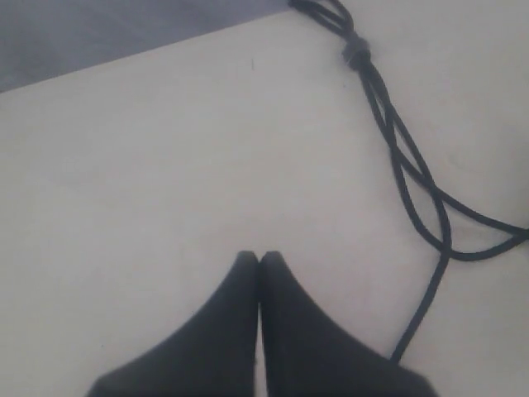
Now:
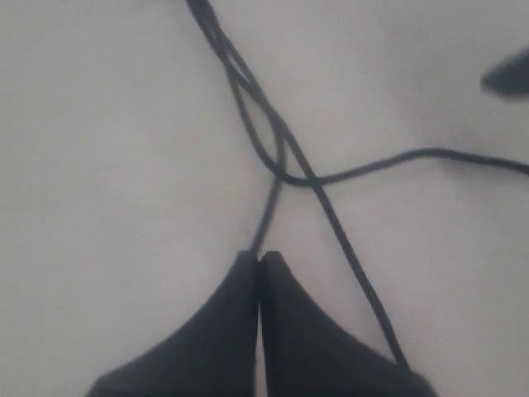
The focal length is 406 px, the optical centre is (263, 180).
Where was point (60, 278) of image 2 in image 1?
hidden
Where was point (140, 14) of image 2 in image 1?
[317, 86]
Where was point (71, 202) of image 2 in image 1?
[245, 241]
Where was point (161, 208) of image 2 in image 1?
[325, 264]
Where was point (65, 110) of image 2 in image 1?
[246, 160]
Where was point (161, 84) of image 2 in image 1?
[332, 150]
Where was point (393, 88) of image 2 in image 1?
out of view
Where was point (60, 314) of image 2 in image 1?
hidden
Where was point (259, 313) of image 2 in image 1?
on the gripper
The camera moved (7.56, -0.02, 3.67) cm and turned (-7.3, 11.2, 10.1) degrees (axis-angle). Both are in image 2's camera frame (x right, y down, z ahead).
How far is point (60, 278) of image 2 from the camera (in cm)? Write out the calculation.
Match in image 1: hidden, so can't triangulate
Depth by eye ≈ 31.8 cm
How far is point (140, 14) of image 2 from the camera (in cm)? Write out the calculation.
Match in image 1: (317, 86)
Lens distortion: small
Without the rotation = (317, 86) rotated by (7.3, -11.2, -10.1) degrees = (215, 29)
Disparity in x = 215 − 140 = 75 px
Pixels from centre = 215 − 263 = -48 px
Depth = (focal length × move right − pixels from centre × move ahead) / disparity = (406 × 7.56 − (-48) × 3.67) / 75 = (3069.36 − (-176.16)) / 75 = 3245.52 / 75 = 43.3 cm
